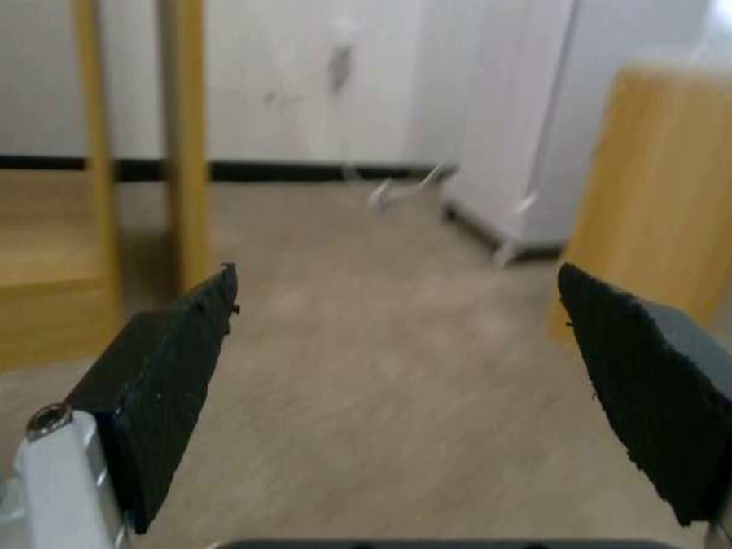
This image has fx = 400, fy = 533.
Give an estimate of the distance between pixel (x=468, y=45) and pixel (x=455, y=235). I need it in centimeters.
~67.9 centimeters
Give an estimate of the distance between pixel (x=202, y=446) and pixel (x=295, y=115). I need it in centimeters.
~94.6 centimeters
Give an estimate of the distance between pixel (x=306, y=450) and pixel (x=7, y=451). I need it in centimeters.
~32.4 centimeters
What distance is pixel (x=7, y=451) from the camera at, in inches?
~17.0 inches
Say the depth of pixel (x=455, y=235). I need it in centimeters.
~116.8 centimeters
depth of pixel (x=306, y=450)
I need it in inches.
~19.4 inches
